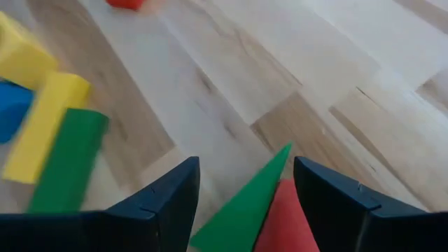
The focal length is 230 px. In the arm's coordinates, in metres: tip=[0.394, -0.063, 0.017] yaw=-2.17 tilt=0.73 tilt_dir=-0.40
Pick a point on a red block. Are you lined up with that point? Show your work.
Red block: pixel (287, 217)
Where the gripper would land, going straight down: (254, 173)
Error right in the image ≈ 0.017 m
Error up in the image ≈ -0.025 m
Image right, in the arm's axes = (cos(yaw), sin(yaw)) = (cos(-2.17), sin(-2.17)) = (-0.564, -0.826)
Image up, in the arm's axes = (-sin(yaw), cos(yaw)) = (0.826, -0.564)
Move = error right * image right + error up * image up = 0.017 * (-0.564, -0.826) + (-0.025) * (0.826, -0.564) = (-0.030, 0.000) m
New position = tip + move = (0.394, -0.063) + (-0.030, 0.000) = (0.364, -0.063) m
Distance to move = sqrt((-0.030)^2 + 0.000^2) = 0.030 m
Lined up (within 0.02 m)? 0.030 >= 0.02, so no
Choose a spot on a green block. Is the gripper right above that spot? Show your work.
Green block: pixel (241, 206)
Where the gripper would land, going straight down: (254, 173)
Error right in the image ≈ -0.004 m
Error up in the image ≈ -0.019 m
Image right, in the arm's axes = (cos(yaw), sin(yaw)) = (cos(-2.17), sin(-2.17)) = (-0.564, -0.826)
Image up, in the arm's axes = (-sin(yaw), cos(yaw)) = (0.826, -0.564)
Move = error right * image right + error up * image up = -0.004 * (-0.564, -0.826) + (-0.019) * (0.826, -0.564) = (-0.013, 0.014) m
New position = tip + move = (0.394, -0.063) + (-0.013, 0.014) = (0.381, -0.049) m
Distance to move = sqrt((-0.013)^2 + 0.014^2) = 0.019 m
Lined up (within 0.02 m)? 0.019 < 0.02, so yes
